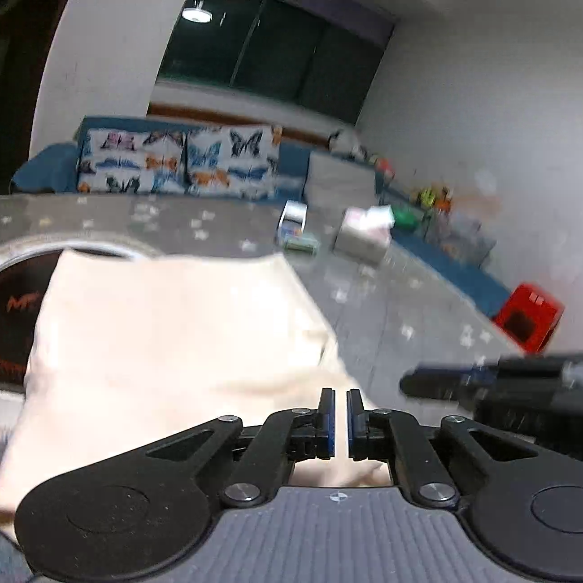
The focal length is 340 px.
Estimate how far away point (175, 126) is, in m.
1.591
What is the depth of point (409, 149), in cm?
266.0
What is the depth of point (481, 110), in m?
2.062
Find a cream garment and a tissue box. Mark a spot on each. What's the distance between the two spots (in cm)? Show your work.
Cream garment: at (145, 351), depth ≈ 23.4 cm
Tissue box: at (369, 245), depth ≈ 55.8 cm
Gap in the image plane ≈ 25.2 cm
Depth gap = 55.8 − 23.4 = 32.4 cm
Straight-line distance = √(gap in the image plane² + depth gap²) = √(25.2² + 32.4²) = 41.0 cm
